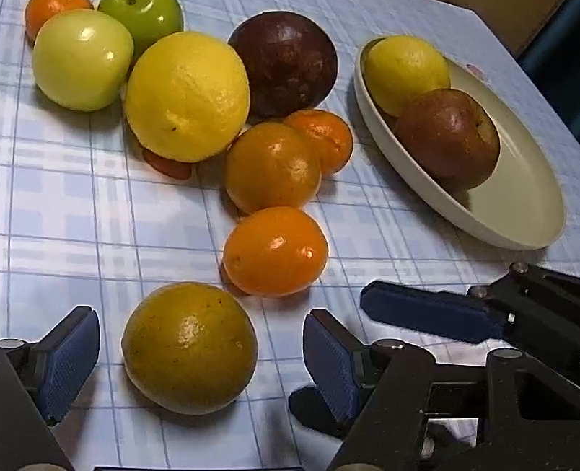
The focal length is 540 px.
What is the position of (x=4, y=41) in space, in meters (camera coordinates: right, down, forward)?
(-0.140, -0.095, 0.228)

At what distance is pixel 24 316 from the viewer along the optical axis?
0.538 ft

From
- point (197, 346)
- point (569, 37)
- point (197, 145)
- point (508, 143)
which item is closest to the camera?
point (197, 346)

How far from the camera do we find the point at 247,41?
0.844 feet

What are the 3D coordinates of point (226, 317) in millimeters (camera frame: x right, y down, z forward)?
(-18, 23, 151)

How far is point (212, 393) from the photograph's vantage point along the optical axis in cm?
14.8

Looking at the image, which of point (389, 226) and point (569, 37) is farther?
point (569, 37)

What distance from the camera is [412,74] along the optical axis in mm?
320

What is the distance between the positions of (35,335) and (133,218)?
0.067 m

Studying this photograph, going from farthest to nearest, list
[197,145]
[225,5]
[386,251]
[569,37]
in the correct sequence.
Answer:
1. [569,37]
2. [225,5]
3. [386,251]
4. [197,145]

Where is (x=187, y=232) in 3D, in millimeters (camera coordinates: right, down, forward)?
(-42, -1, 221)

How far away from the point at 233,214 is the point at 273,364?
7.2cm

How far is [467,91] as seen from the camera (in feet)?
1.406

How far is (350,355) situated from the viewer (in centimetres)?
11.2

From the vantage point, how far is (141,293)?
0.637 ft

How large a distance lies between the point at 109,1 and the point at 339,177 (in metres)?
0.153

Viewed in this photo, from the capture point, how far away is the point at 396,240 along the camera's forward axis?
0.292 meters

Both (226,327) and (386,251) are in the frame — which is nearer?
(226,327)

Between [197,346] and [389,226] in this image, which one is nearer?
[197,346]

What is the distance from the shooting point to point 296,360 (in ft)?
0.691

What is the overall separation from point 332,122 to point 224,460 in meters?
0.165

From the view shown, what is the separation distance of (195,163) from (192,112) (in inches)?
1.67

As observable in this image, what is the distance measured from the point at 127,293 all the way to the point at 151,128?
6.8 cm
